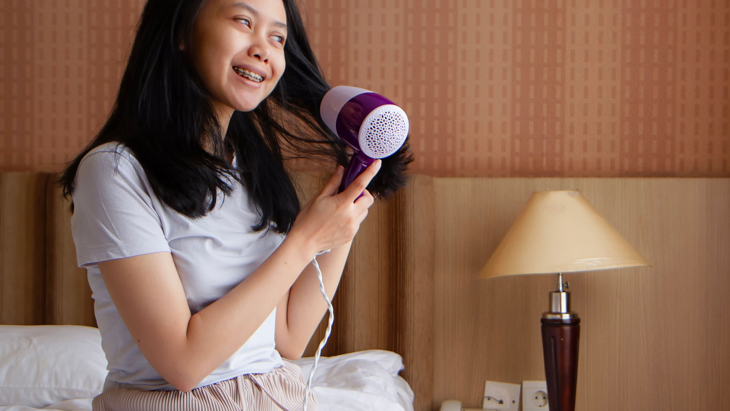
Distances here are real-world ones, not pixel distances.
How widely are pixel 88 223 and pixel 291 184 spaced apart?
40 cm

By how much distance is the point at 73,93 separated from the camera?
2616 millimetres

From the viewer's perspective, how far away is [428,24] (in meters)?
2.40

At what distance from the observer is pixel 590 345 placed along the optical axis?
226 cm

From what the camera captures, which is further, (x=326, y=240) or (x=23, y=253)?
(x=23, y=253)

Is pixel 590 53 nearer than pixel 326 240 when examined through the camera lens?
No

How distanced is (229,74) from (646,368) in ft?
5.16

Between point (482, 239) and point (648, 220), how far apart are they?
47 centimetres

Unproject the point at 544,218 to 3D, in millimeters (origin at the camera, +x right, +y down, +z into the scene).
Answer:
(448, 32, 1991)

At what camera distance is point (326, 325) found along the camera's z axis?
93.1 inches

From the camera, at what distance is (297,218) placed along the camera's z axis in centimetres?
121

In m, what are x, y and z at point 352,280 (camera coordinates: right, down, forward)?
(-0.03, 0.21, 2.30)

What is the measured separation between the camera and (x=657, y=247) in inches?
87.9

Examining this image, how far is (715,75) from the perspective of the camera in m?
2.24

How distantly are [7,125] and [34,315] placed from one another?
0.62 metres

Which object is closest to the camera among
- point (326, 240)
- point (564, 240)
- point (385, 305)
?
point (326, 240)

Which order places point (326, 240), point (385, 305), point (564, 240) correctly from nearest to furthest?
1. point (326, 240)
2. point (564, 240)
3. point (385, 305)

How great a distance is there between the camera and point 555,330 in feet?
6.65

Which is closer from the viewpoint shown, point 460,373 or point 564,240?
point 564,240

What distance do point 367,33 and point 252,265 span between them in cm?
136

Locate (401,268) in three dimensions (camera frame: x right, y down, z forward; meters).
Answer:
(0.10, 0.17, 2.27)

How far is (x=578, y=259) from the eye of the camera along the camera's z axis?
75.8 inches

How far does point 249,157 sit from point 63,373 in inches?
36.5
